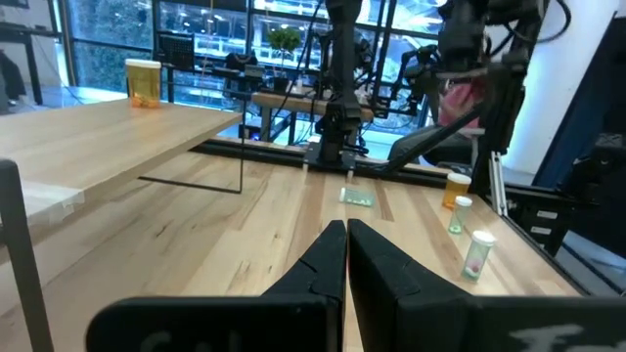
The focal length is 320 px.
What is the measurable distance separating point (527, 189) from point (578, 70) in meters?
3.390

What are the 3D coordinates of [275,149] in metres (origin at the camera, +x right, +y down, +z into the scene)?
(-0.105, -0.077, 0.817)

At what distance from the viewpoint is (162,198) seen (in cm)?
52.2

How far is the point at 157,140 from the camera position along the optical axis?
328mm

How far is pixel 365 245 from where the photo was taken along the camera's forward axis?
83 mm

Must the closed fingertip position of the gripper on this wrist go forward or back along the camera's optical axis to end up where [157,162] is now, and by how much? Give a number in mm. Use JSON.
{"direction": "forward", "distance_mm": 180}

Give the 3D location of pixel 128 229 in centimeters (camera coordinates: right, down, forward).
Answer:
(-25.5, 6.8, 42.7)

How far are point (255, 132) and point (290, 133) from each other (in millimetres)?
450

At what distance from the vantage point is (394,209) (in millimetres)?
608

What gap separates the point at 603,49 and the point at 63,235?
3.817 meters

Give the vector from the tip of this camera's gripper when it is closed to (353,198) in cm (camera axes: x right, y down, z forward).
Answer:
(6.3, 2.0, 50.9)

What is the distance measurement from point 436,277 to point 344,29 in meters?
0.706

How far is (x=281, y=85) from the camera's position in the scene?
2.236 metres

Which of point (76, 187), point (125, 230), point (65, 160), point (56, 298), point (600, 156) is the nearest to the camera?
point (76, 187)

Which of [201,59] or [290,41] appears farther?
[201,59]

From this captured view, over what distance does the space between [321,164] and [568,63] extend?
3.812 meters

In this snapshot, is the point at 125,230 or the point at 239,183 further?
the point at 239,183

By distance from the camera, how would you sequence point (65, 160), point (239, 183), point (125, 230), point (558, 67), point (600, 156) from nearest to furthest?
point (65, 160), point (125, 230), point (239, 183), point (600, 156), point (558, 67)

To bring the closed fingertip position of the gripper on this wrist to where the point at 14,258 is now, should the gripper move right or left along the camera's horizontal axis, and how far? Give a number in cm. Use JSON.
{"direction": "left", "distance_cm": 16.7}

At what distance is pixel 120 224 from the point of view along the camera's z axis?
434mm

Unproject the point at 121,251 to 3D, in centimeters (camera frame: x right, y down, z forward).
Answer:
(-23.5, 8.8, 38.0)

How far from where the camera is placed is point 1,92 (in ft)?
9.096

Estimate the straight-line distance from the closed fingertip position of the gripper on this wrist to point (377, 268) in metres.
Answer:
0.039

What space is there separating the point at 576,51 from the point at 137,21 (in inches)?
196.73

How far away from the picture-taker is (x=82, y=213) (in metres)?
0.448

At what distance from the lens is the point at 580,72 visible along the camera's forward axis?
315.4cm

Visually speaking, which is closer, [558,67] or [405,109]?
[405,109]
